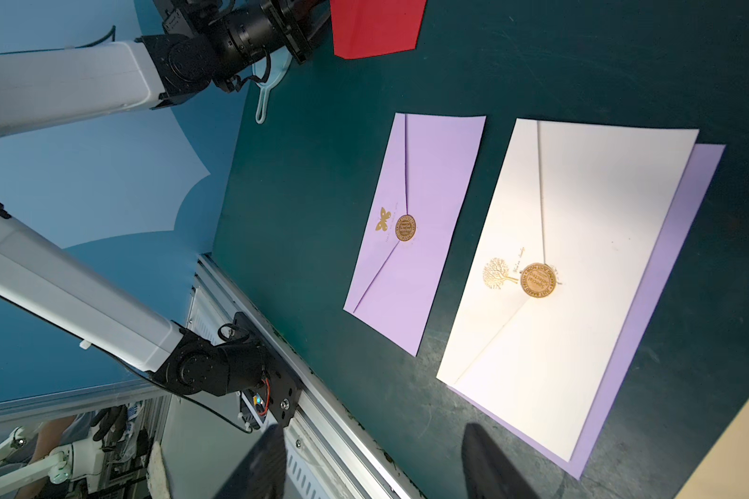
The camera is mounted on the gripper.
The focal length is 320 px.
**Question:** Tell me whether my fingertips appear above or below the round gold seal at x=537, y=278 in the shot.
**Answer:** The fingertips appear below the round gold seal at x=537, y=278 in the shot.

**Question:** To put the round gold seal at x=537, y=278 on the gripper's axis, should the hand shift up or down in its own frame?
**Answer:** It's down.

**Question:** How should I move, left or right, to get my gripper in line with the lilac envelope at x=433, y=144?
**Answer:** The answer is right.

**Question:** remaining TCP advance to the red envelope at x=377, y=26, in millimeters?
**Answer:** Still 397 mm.

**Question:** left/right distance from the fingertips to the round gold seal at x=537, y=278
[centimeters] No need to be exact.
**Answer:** Approximately 13 cm right.

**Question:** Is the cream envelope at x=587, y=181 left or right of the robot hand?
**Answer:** Looks like right.

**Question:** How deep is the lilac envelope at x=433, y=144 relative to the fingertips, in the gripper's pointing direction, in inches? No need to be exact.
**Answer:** 11 in forward.

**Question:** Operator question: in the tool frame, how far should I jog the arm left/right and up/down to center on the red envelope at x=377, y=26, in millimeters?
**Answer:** Shift 9 mm right and 156 mm up.

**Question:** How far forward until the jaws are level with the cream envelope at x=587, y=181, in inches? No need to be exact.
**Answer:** Roughly 7 in.

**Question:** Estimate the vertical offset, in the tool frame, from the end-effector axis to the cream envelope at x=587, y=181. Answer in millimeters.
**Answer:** Move the gripper 34 mm up.

